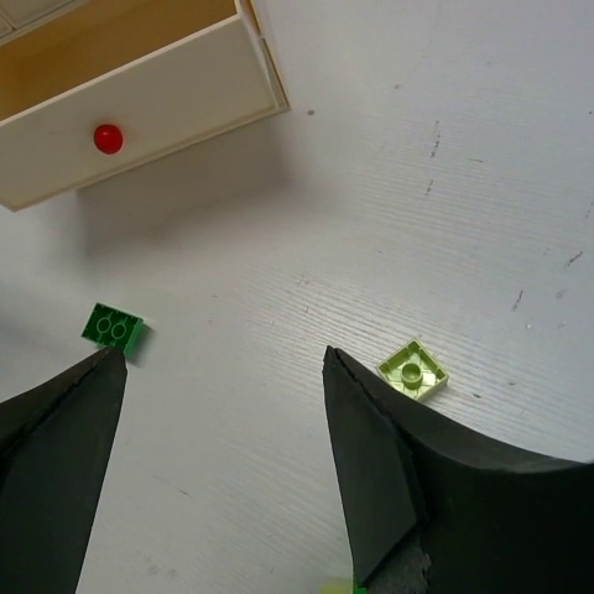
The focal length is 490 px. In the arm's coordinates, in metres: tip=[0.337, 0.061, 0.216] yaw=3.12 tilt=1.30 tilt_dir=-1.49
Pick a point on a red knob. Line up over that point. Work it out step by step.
Red knob: pixel (108, 136)
Spot straight below the gripper: (334, 439)
Offset right in the picture ≈ -0.116 m
Offset up in the picture ≈ 0.181 m
Picture right, in the arm's axes = (cos(yaw), sin(yaw)) = (cos(3.12), sin(3.12)) = (-1.000, 0.022)
Picture up, in the arm's axes = (-sin(yaw), cos(yaw)) = (-0.022, -1.000)
Move = offset right × picture right + offset up × picture up = -0.116 × (-1.000, 0.022) + 0.181 × (-0.022, -1.000) = (0.112, -0.184) m
New position = tip + move = (0.337, 0.061) + (0.112, -0.184) = (0.449, -0.123) m
Distance to move = √(0.112² + (-0.184)²) = 0.215 m
Already lined up (within 0.02 m)? 0.215 ≥ 0.02, so no
